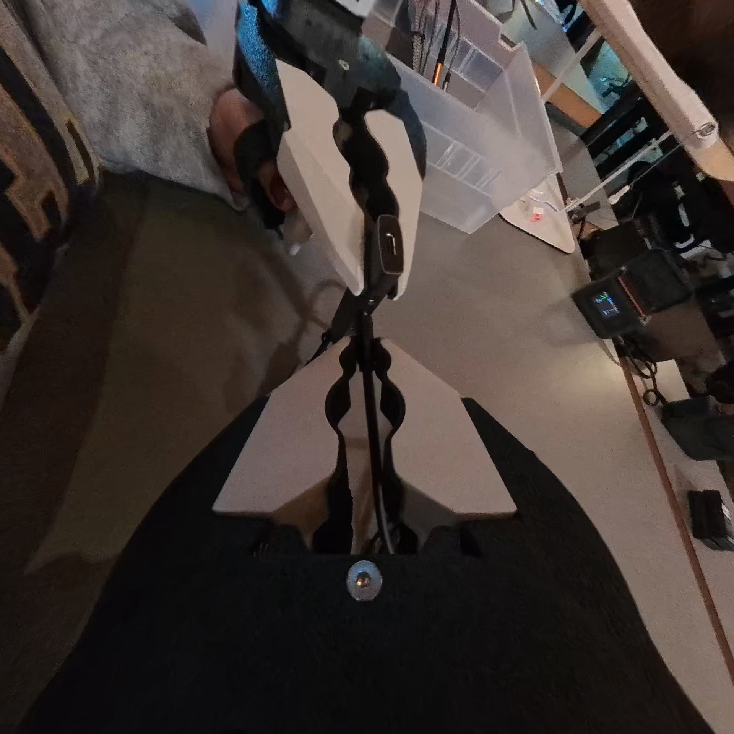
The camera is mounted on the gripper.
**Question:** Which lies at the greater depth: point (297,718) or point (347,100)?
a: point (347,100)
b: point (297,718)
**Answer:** a

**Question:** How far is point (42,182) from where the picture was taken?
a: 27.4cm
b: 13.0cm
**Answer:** b

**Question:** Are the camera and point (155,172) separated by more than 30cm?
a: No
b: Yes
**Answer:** a

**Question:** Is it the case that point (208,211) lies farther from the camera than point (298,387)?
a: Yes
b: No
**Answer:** a

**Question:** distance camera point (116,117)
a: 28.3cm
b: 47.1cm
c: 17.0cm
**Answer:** c

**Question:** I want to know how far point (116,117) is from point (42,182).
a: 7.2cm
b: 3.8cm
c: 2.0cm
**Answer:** a

